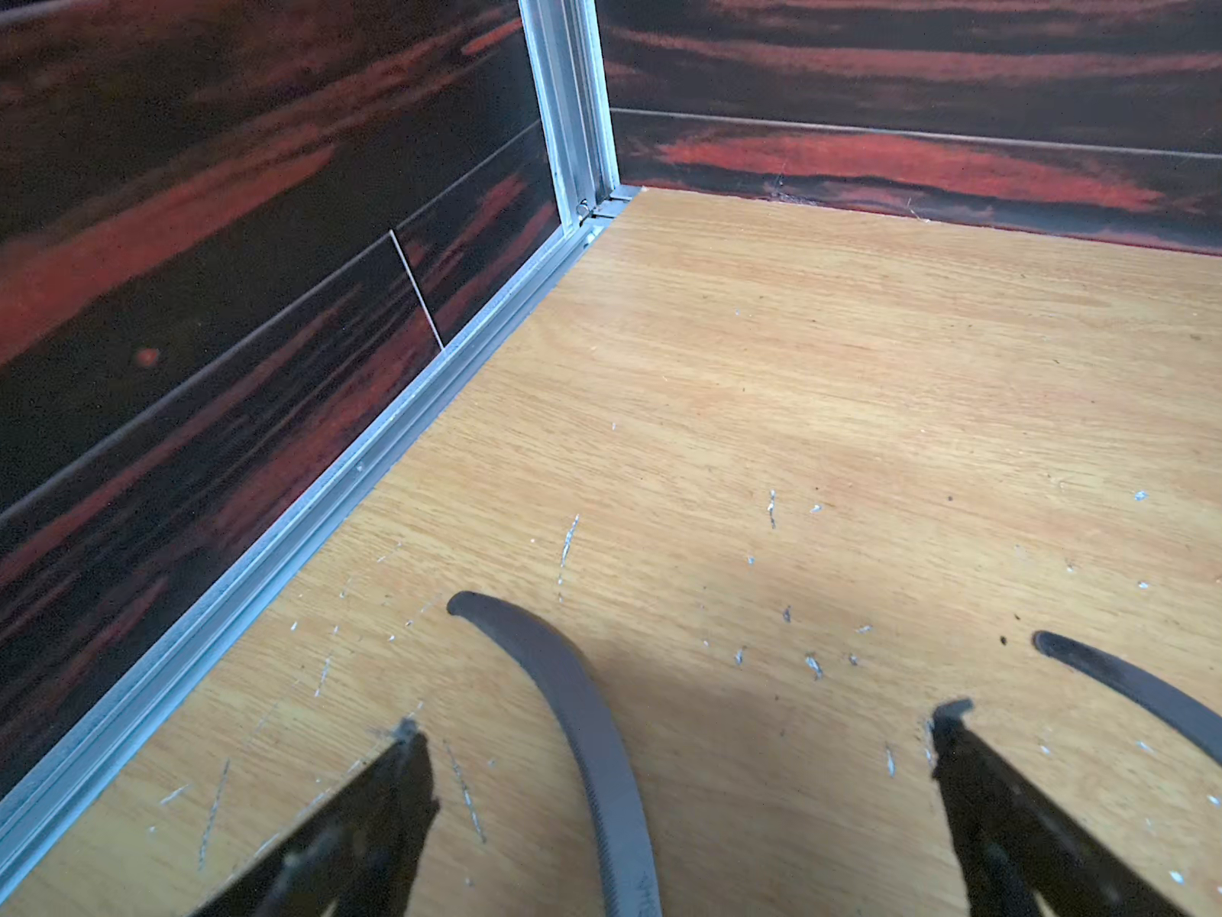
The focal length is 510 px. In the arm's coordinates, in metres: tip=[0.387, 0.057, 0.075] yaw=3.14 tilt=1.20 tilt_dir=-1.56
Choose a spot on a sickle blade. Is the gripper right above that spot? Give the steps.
Sickle blade: pixel (560, 684)
Spot straight below the gripper: (685, 830)
Gap right in the picture ≈ -0.043 m
Gap up in the picture ≈ 0.040 m
Picture right, in the arm's axes = (cos(yaw), sin(yaw)) = (cos(3.14), sin(3.14)) = (-1.000, 0.002)
Picture up, in the arm's axes = (-sin(yaw), cos(yaw)) = (-0.002, -1.000)
Move = gap right · picture right + gap up · picture up = -0.043 · (-1.000, 0.002) + 0.040 · (-0.002, -1.000) = (0.043, -0.040) m
New position = tip + move = (0.387, 0.057) + (0.043, -0.040) = (0.430, 0.017) m
Distance to move = √(0.043² + (-0.040)²) = 0.059 m
Lined up (within 0.02 m)? 0.059 ≥ 0.02, so no
